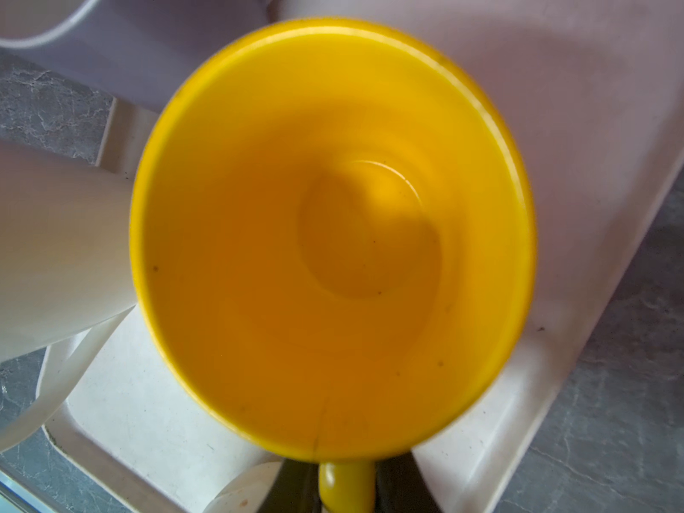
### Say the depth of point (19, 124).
20.6 cm

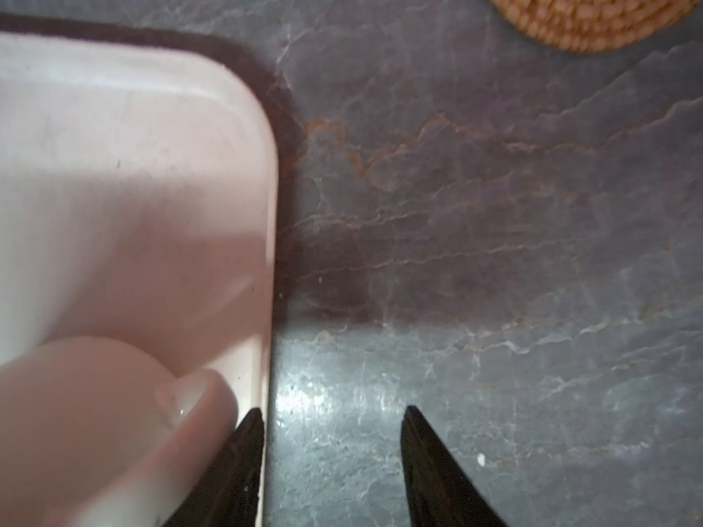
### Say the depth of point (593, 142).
13.3 cm

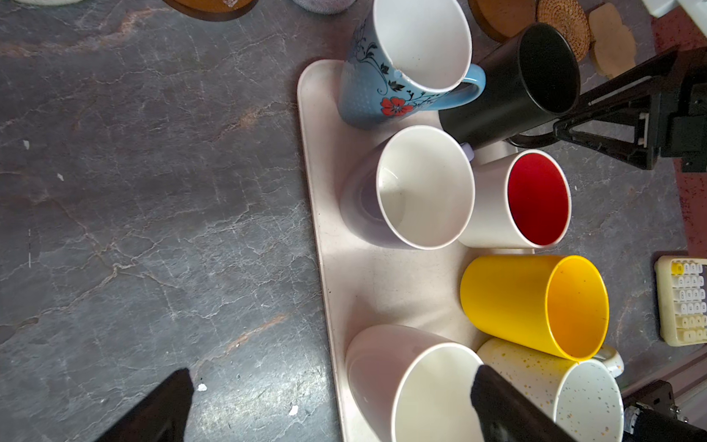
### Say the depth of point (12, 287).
17.6 cm

